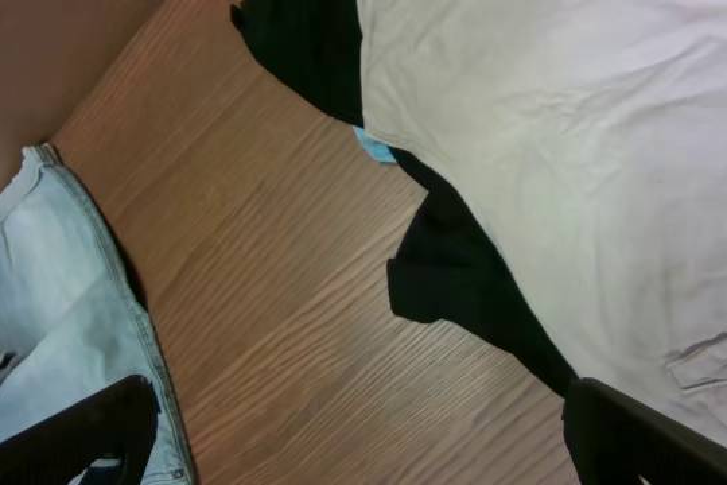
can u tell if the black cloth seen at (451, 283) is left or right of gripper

Right

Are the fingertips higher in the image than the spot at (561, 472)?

Yes

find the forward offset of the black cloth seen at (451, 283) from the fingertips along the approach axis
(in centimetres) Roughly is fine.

Approximately 21cm

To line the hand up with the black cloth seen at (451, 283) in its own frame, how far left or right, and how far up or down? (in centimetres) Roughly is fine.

Right 7cm, then down 9cm

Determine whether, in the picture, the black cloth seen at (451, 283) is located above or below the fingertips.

Above

